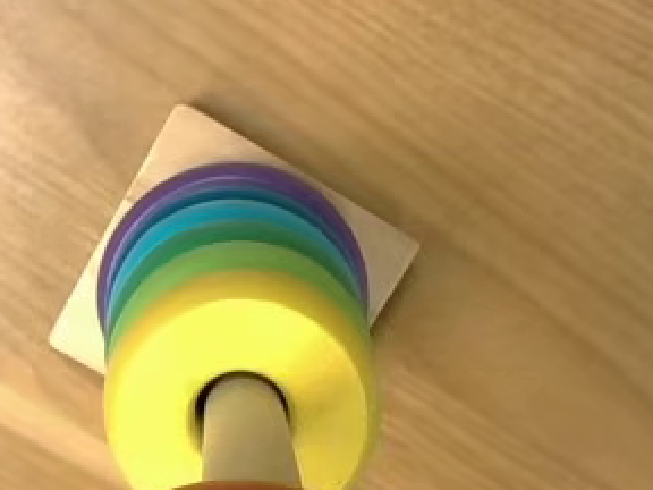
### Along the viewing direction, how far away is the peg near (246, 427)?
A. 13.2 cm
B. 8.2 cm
A

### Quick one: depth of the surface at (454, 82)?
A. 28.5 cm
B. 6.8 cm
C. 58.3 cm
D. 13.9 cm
A

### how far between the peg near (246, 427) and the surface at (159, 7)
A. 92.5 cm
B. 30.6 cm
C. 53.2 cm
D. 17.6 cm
D

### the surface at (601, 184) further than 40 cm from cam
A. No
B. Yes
A

